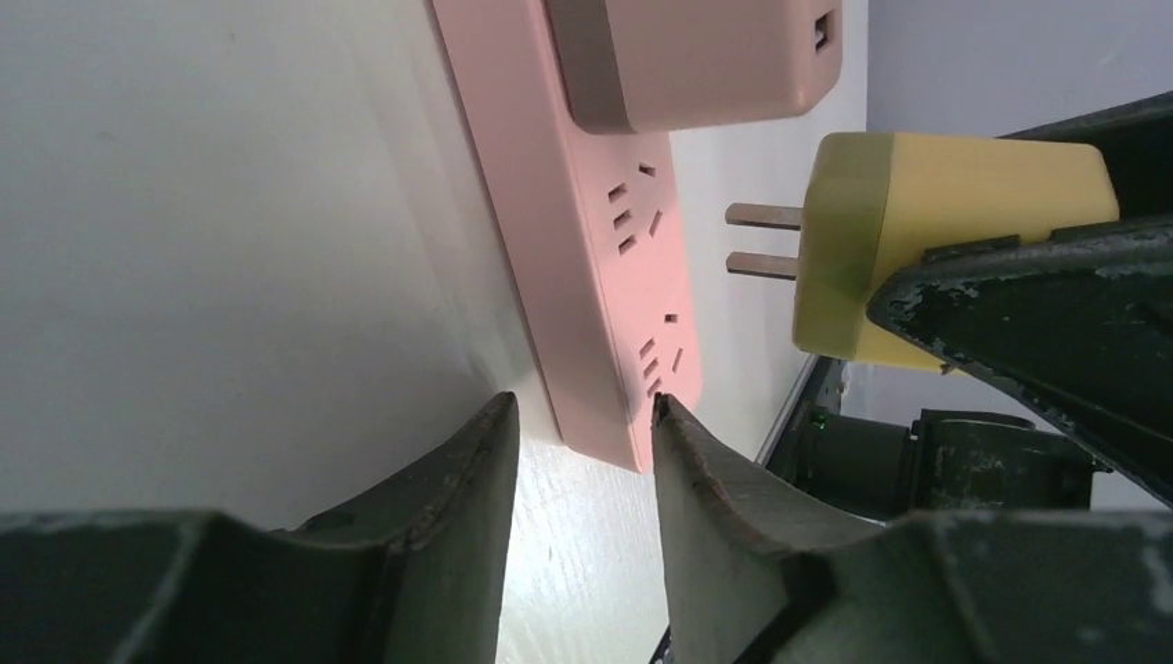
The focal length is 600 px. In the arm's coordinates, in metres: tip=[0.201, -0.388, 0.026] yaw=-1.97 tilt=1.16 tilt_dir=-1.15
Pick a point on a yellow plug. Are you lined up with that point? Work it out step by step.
Yellow plug: pixel (910, 192)
Spot straight below the gripper: (524, 395)
Error right in the picture ≈ -0.009 m, after correcting for the viewing angle (in raw pixels, the point is right of the landing spot)
Error up in the picture ≈ 0.048 m
Picture right, in the arm's axes = (cos(yaw), sin(yaw)) = (cos(-1.97), sin(-1.97)) = (-0.389, -0.921)
Picture up, in the arm's axes = (-sin(yaw), cos(yaw)) = (0.921, -0.389)
Move = error right × picture right + error up × picture up = -0.009 × (-0.389, -0.921) + 0.048 × (0.921, -0.389) = (0.048, -0.010) m
New position = tip + move = (0.201, -0.388) + (0.048, -0.010) = (0.249, -0.398) m
Distance to move = √(0.048² + (-0.010)²) = 0.049 m
Lined up (within 0.02 m)? 0.049 ≥ 0.02, so no
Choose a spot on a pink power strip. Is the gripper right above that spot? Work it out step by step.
Pink power strip: pixel (580, 186)
Spot straight below the gripper: (524, 395)
Error right in the picture ≈ -0.015 m, after correcting for the viewing angle (in raw pixels, the point is right of the landing spot)
Error up in the picture ≈ 0.052 m
Picture right, in the arm's axes = (cos(yaw), sin(yaw)) = (cos(-1.97), sin(-1.97)) = (-0.389, -0.921)
Picture up, in the arm's axes = (-sin(yaw), cos(yaw)) = (0.921, -0.389)
Move = error right × picture right + error up × picture up = -0.015 × (-0.389, -0.921) + 0.052 × (0.921, -0.389) = (0.054, -0.006) m
New position = tip + move = (0.201, -0.388) + (0.054, -0.006) = (0.255, -0.394) m
Distance to move = √(0.054² + (-0.006)²) = 0.054 m
Lined up (within 0.02 m)? 0.054 ≥ 0.02, so no
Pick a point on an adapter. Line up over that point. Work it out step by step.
Adapter: pixel (674, 62)
Spot straight below the gripper: (524, 395)
Error right in the picture ≈ -0.024 m, after correcting for the viewing angle (in raw pixels, the point is right of the landing spot)
Error up in the picture ≈ 0.070 m
Picture right, in the arm's axes = (cos(yaw), sin(yaw)) = (cos(-1.97), sin(-1.97)) = (-0.389, -0.921)
Picture up, in the arm's axes = (-sin(yaw), cos(yaw)) = (0.921, -0.389)
Move = error right × picture right + error up × picture up = -0.024 × (-0.389, -0.921) + 0.070 × (0.921, -0.389) = (0.074, -0.005) m
New position = tip + move = (0.201, -0.388) + (0.074, -0.005) = (0.275, -0.393) m
Distance to move = √(0.074² + (-0.005)²) = 0.074 m
Lined up to begin with (within 0.02 m)? 0.074 ≥ 0.02, so no
